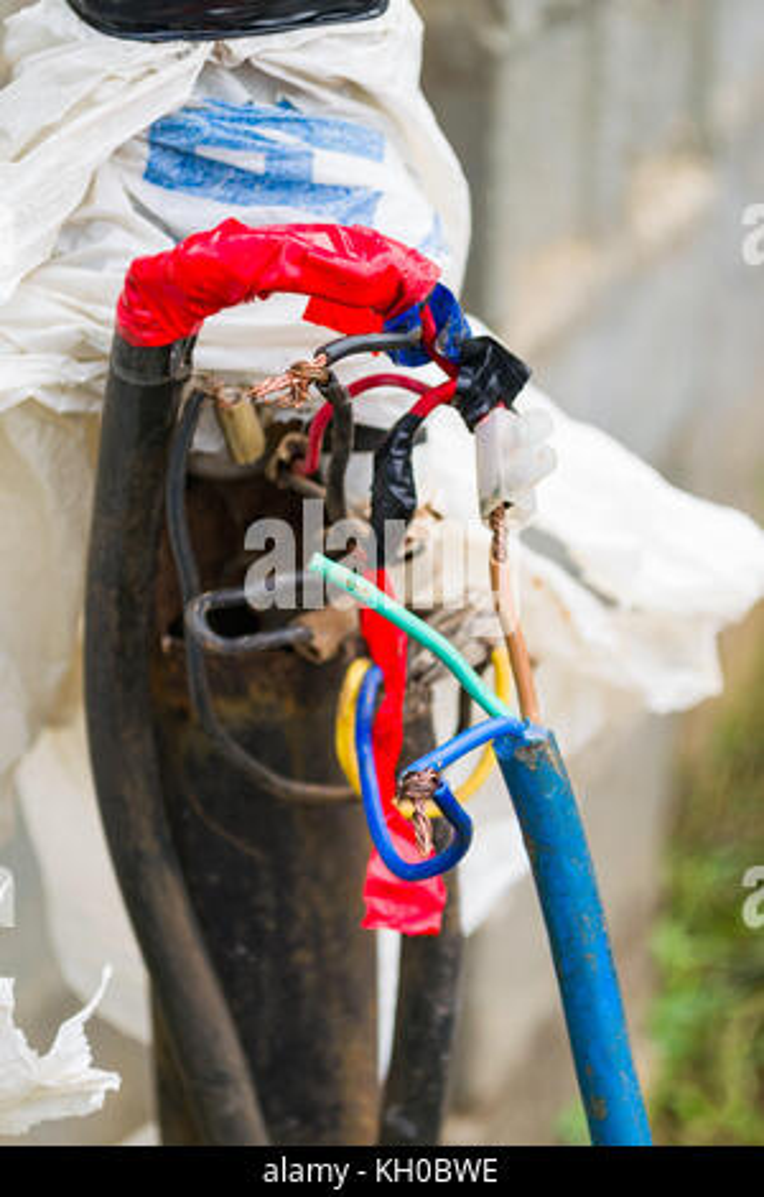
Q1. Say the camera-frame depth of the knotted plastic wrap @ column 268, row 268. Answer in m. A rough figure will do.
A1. 0.53 metres

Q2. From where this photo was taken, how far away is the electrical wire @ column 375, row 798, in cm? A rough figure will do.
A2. 56 centimetres

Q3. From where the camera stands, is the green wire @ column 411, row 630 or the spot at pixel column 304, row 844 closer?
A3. the green wire @ column 411, row 630

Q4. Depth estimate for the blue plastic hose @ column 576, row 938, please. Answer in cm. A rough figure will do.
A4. 55 centimetres

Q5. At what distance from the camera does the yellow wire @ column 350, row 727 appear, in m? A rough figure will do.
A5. 0.61 metres

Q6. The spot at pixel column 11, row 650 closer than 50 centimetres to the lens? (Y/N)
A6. N

